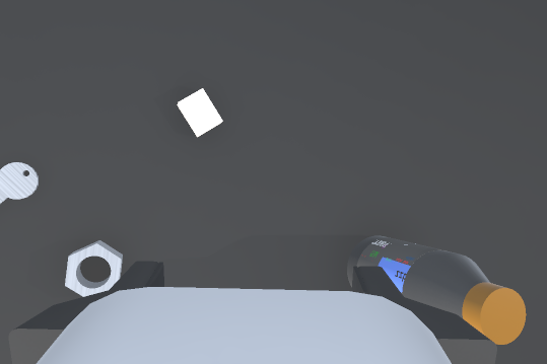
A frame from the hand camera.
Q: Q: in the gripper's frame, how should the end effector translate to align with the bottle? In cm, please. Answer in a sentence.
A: Lining the jaws up with the bottle requires a translation of 10.5 cm to the right and 4.3 cm down.
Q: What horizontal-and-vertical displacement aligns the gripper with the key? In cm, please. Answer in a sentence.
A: Depth aside, aligning with the key needs a move of 16.5 cm to the left and 0.5 cm up.
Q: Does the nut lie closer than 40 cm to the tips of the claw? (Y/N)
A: Y
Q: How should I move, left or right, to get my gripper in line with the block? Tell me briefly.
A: The block lies to the gripper's left.
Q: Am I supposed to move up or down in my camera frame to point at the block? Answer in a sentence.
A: Seen from the hand camera, aiming at the block calls for a shift up.
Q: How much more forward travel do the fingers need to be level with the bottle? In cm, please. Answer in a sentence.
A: The forward offset of the bottle from the gripper's fingertips along the approach axis is 7.8 cm.
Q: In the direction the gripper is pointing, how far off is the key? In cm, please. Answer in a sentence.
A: Projected onto the approach axis, the distance from the fingertips to the key comes to 11.2 cm.
